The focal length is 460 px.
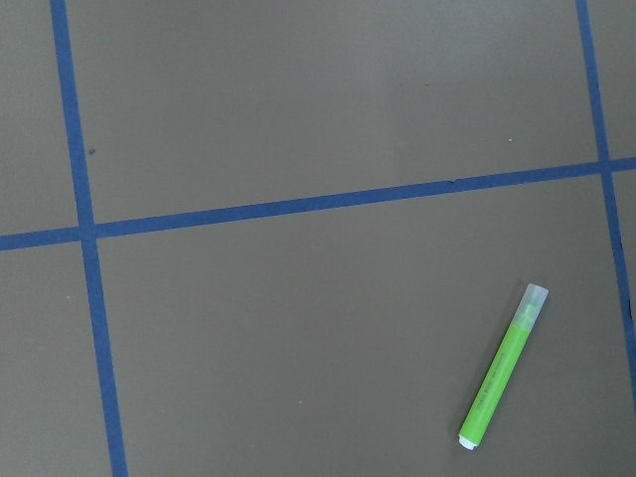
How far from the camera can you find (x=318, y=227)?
34.3 cm

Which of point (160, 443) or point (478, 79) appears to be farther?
point (478, 79)

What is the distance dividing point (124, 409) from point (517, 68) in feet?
1.290

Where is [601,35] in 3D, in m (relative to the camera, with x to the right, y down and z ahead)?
(0.236, -0.171, 0.382)

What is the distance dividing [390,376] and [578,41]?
313 millimetres

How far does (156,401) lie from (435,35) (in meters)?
0.344

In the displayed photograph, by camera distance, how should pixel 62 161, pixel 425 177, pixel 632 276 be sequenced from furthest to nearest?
pixel 632 276, pixel 425 177, pixel 62 161

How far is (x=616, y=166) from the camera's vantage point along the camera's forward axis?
0.381m

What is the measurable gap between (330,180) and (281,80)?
0.082m

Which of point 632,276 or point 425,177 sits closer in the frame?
point 425,177

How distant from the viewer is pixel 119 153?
1.062ft

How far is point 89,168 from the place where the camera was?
1.052 ft

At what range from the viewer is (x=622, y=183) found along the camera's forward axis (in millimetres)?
381

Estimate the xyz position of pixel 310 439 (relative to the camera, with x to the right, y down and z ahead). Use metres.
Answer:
(-0.005, 0.146, 0.338)

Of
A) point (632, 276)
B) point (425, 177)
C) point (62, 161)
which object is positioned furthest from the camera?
point (632, 276)

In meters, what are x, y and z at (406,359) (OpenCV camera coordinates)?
(0.067, 0.090, 0.350)

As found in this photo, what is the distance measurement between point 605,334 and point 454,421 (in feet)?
0.476

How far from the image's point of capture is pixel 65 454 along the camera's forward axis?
314mm

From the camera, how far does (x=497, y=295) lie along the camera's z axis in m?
0.362

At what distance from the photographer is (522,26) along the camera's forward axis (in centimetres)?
37.1

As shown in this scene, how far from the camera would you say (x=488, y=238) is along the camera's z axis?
1.187 ft

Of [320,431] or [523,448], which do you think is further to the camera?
[523,448]

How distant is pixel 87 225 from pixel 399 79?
25.2 centimetres
